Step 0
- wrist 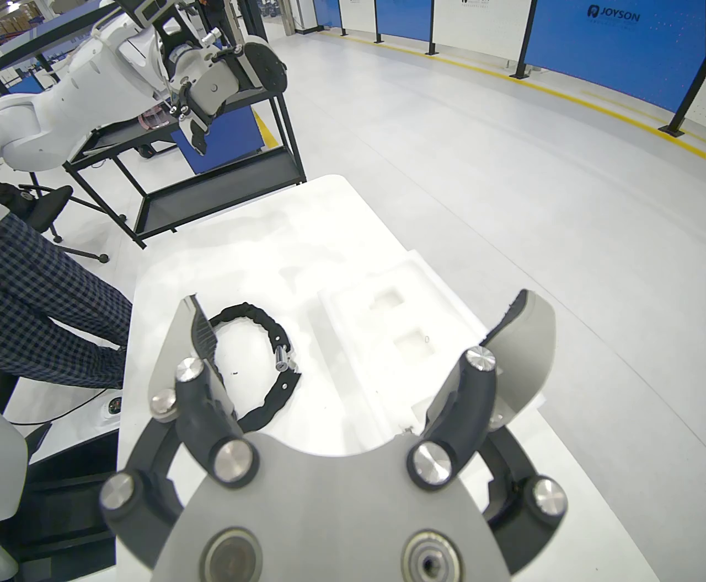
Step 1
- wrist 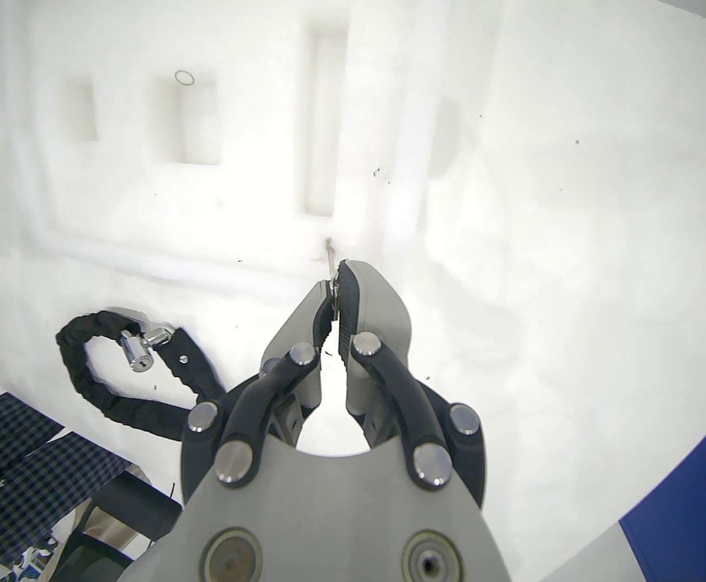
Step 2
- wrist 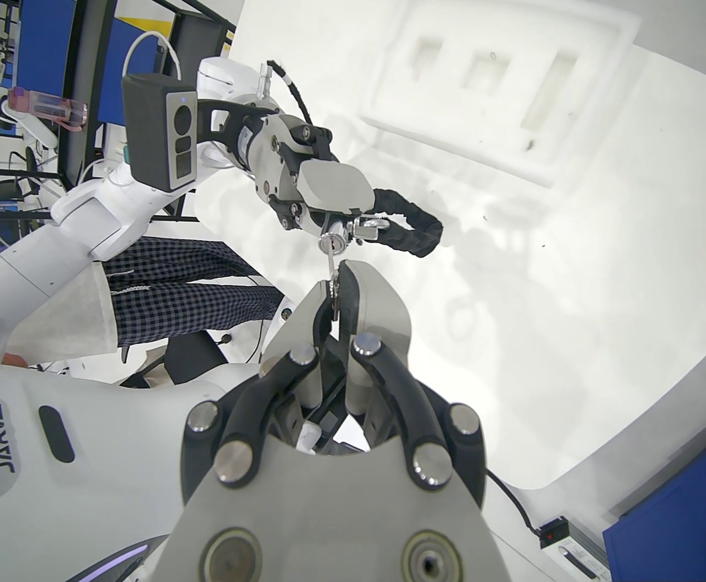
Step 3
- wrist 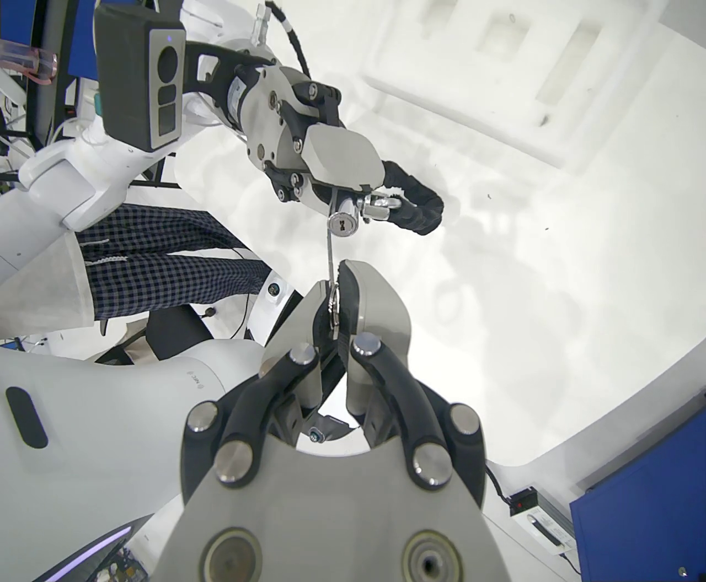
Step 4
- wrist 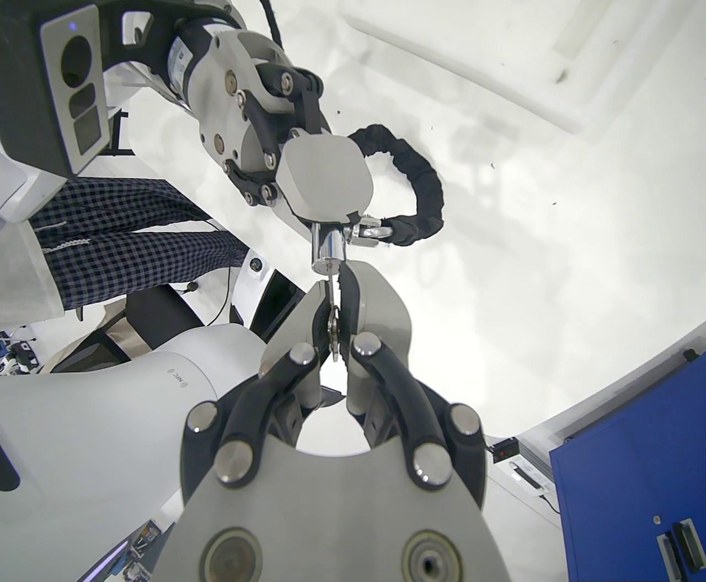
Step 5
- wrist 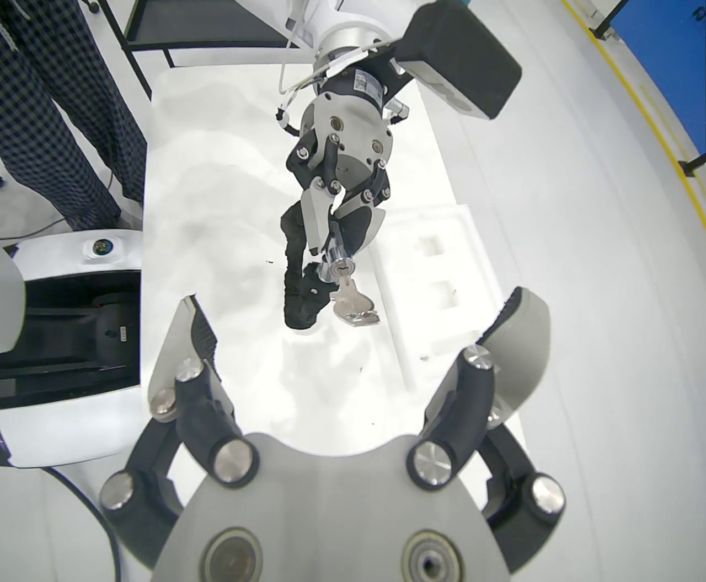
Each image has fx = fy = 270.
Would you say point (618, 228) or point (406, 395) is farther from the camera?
In terms of distance to the camera, between point (618, 228) and point (406, 395) the larger belongs to point (618, 228).

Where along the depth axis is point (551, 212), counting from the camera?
From where the picture was taken, point (551, 212) is about 133.7 centimetres away.

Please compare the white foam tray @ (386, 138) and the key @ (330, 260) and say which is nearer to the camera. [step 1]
Of the key @ (330, 260) and the white foam tray @ (386, 138), the one nearer the lens is the white foam tray.

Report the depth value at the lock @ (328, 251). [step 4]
The lock @ (328, 251) sits 13.6 centimetres from the camera.

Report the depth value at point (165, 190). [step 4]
In camera coordinates, point (165, 190) has a depth of 86.5 centimetres.

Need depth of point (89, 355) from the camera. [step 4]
The photo places point (89, 355) at a depth of 112.1 centimetres.

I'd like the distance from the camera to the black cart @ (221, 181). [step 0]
The camera sees the black cart @ (221, 181) at a depth of 120.3 centimetres.

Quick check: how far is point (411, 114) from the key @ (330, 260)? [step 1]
The actual distance between point (411, 114) and the key @ (330, 260) is close to 8.7 centimetres.

